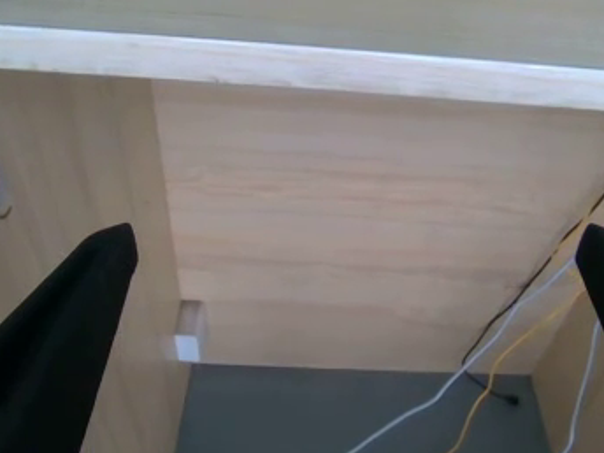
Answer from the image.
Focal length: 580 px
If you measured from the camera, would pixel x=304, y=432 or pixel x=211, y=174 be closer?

Pixel x=211, y=174.

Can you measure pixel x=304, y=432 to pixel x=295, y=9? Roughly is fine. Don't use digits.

One hundred centimetres.

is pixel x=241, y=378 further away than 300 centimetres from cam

No.

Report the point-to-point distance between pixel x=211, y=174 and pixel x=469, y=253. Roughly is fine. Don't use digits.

Forty-seven centimetres.

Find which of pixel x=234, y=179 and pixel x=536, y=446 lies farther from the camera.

Pixel x=536, y=446.

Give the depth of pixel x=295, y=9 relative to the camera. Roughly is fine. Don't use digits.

Twenty-six centimetres.

